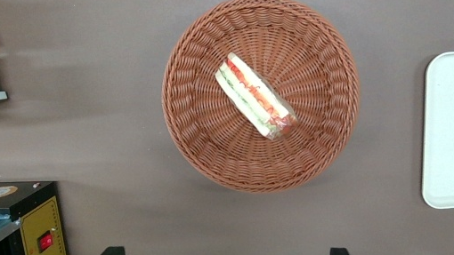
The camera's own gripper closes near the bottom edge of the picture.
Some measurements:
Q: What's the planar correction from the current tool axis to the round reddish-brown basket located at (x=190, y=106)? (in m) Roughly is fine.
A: Left 0.09m, up 0.04m
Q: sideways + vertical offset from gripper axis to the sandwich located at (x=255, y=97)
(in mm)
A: Right 14mm, up 62mm
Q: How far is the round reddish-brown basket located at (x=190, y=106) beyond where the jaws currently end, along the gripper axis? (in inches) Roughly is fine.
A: 16in
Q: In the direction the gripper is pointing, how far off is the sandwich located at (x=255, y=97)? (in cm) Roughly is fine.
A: 32cm
